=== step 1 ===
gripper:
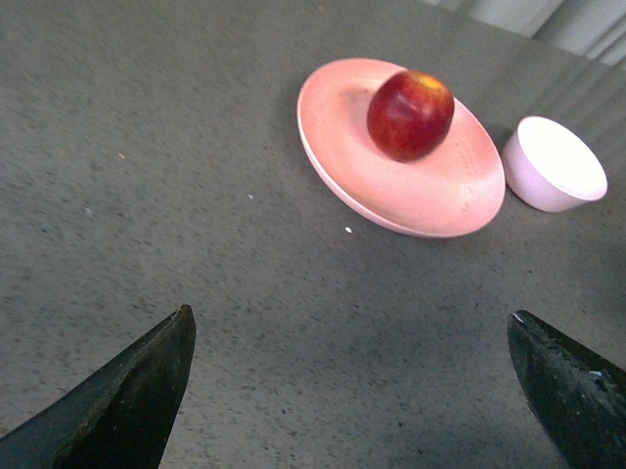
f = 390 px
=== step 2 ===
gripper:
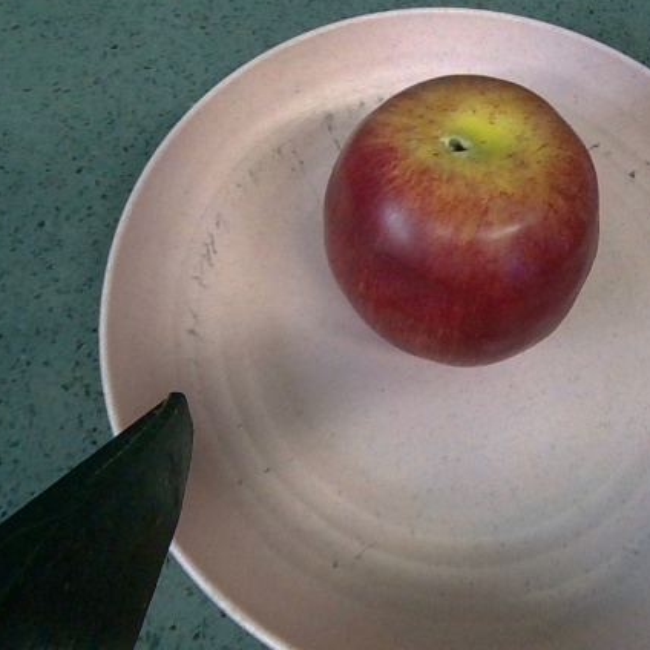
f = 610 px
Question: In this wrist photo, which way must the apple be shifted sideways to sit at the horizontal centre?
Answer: left

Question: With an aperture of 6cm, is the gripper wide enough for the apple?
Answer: nope

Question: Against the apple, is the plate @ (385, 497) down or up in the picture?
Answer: down

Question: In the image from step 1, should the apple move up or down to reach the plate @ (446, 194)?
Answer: down

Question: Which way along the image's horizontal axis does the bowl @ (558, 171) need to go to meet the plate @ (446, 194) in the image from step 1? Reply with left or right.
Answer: left

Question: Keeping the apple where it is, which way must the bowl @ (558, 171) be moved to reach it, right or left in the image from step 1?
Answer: left

